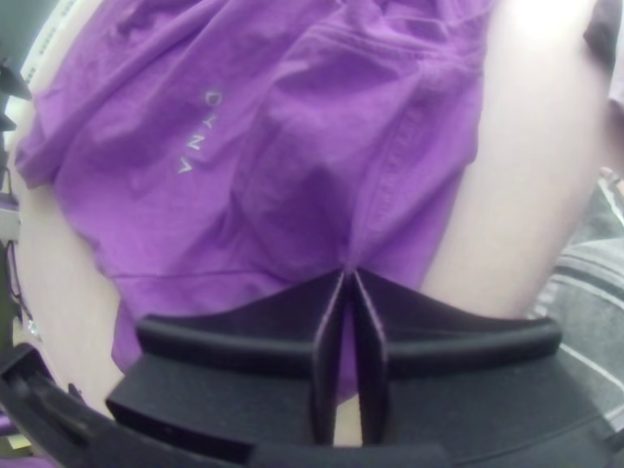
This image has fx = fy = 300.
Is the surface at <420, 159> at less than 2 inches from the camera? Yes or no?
No

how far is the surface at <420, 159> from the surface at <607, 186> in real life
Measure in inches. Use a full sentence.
In the real scene, the surface at <607, 186> and the surface at <420, 159> are separated by 3.4 inches, point to point.

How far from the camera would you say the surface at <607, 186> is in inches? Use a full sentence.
Relative to the camera, the surface at <607, 186> sits at a depth of 3.0 inches.

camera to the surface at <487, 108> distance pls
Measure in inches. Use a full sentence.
In camera coordinates, the surface at <487, 108> has a depth of 4.7 inches.

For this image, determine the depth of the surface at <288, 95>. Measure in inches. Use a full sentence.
From the lens, the surface at <288, 95> is about 4.6 inches away.

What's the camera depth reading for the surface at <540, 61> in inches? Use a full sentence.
The picture puts the surface at <540, 61> at a depth of 4.3 inches.

